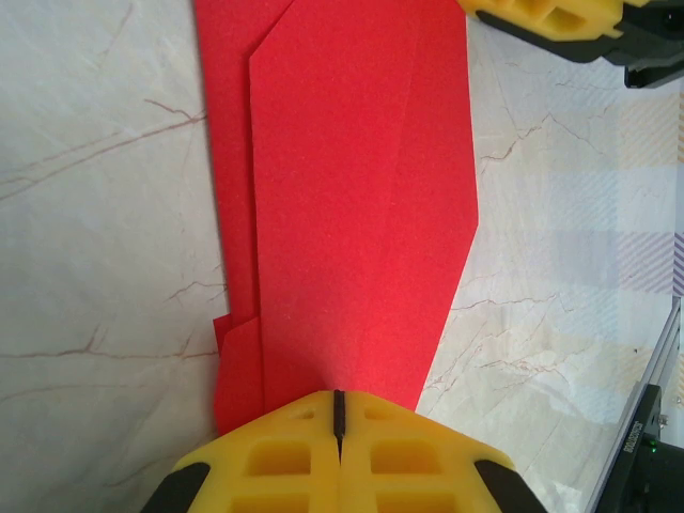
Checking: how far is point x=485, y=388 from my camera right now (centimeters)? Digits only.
15.5
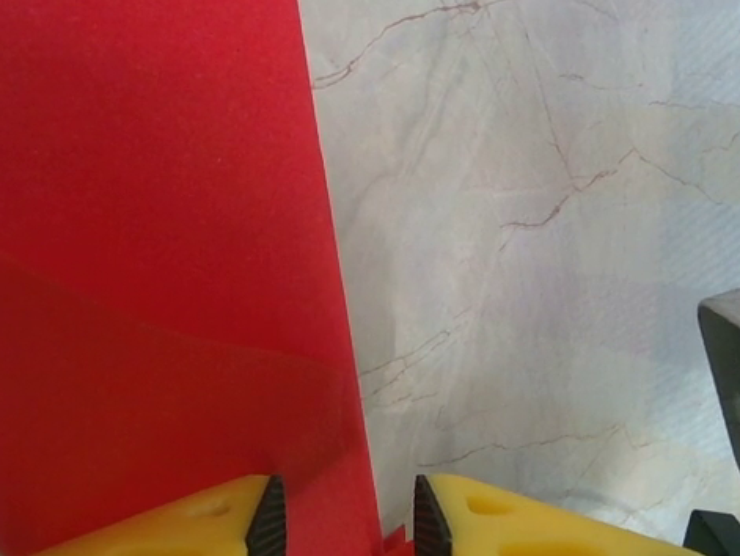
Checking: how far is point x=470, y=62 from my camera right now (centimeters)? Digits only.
11.8
